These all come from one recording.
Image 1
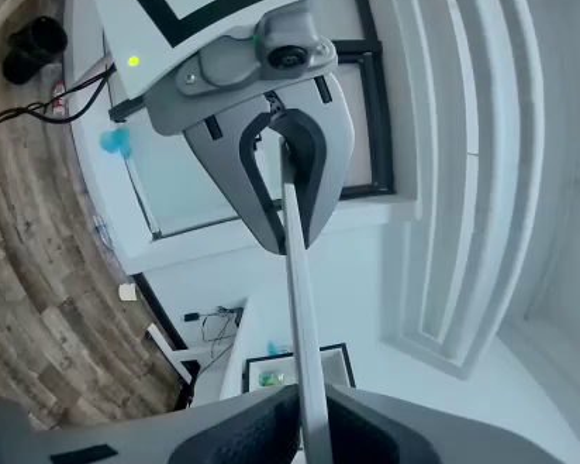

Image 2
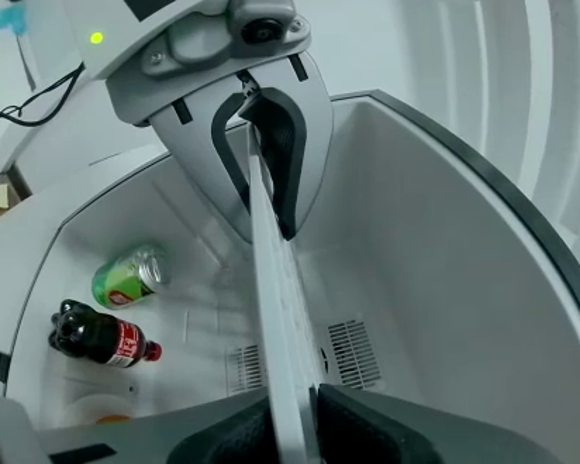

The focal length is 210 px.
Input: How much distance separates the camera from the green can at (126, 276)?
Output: It's about 22.0 cm away.
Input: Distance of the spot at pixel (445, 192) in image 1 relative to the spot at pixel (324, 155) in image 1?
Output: Estimated: 130.6 cm.
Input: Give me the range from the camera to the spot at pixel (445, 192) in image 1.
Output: I'd estimate 108.3 cm.
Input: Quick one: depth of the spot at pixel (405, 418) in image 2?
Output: Roughly 4.8 cm from the viewpoint.
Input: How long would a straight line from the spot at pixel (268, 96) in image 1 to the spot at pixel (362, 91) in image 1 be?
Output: It comes to 140.3 cm.
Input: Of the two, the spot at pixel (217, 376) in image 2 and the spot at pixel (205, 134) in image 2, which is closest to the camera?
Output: Closer: the spot at pixel (205, 134) in image 2
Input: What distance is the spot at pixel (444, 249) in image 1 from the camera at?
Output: Close to 116.2 cm.
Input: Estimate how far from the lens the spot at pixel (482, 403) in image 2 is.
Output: Somewhere near 9.0 cm.
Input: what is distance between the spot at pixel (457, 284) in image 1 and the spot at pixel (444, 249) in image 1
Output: That's roughly 24.6 cm.
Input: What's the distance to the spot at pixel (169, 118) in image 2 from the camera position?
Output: It's about 9.8 cm away.
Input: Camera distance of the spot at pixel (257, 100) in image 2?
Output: 11.8 cm or so.
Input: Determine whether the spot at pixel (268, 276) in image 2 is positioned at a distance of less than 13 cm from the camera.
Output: yes
